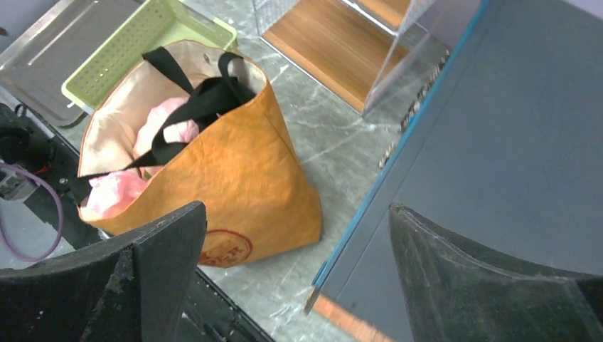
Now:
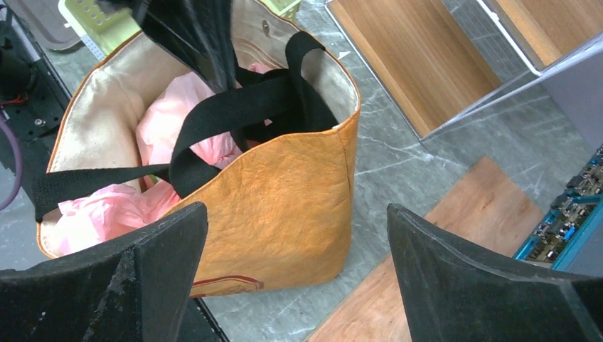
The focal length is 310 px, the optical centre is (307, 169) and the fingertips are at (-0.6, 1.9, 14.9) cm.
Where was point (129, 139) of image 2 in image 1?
[127, 156]
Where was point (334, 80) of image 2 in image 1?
[254, 76]
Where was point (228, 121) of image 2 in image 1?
[186, 117]
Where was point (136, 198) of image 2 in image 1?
[138, 180]
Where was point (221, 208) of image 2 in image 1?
[193, 170]
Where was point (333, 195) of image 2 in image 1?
[274, 152]
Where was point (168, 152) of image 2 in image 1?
[150, 143]
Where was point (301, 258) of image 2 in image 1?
[269, 209]
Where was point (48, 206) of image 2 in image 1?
[82, 196]
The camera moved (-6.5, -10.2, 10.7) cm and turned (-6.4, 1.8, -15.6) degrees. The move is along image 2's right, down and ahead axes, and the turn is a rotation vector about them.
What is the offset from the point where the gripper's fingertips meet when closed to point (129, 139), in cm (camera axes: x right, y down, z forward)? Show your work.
Match in image 1: (127, 156)
Lens distortion: small
With the camera's turn undone = (127, 156) rotated by (6.4, -1.8, 15.6) degrees = (125, 69)
Disparity in y = 69 − 139 = -70 px
Pixels from centre = 69 − 169 = -100 px
Depth = (focal length × move down − pixels from centre × move ahead) ÷ disparity = (310 × (-10.2) − (-100) × 10.7) ÷ (-70) = (-3162 − (-1070)) ÷ (-70) = -2092 ÷ (-70) = 29.9 cm
Right of the camera ≈ -17.4 cm
Down from the camera ≈ -2.9 cm
From the fingertips = (right, down, depth) − fingertips = (-17.4, -2.9, 29.9) − (-0.6, 1.9, 14.9) = (-16.8, -4.8, 15.0) cm
If I closed now, would that point be between the fingertips? no
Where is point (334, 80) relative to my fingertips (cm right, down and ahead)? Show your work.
Match in image 1: (254, 76)
Lens distortion: small
With the camera's turn undone = (254, 76) rotated by (6.4, -1.8, 15.6) degrees = (275, 24)
Disparity in x = 275 − 334 = -59 px
Pixels from centre = 275 − 307 = -32 px
Depth = (focal length × move right − pixels from centre × move ahead) ÷ disparity = (310 × (-6.5) − (-32) × 10.7) ÷ (-59) = (-2015 − (-342.4)) ÷ (-59) = -1672.6 ÷ (-59) = 28.3 cm
Right of the camera = (x − centre x) × depth ÷ focal length = (334 − 307) × 28.3 ÷ 310 = 2.5 cm
Down from the camera = (y − centre y) × depth ÷ focal length = (80 − 169) × 28.3 ÷ 310 = -8.1 cm
From the fingertips = (right, down, depth) − fingertips = (2.5, -8.1, 28.3) − (-0.6, 1.9, 14.9) = (3.1, -10.0, 13.4) cm
If I closed now, would that point be between the fingertips? no
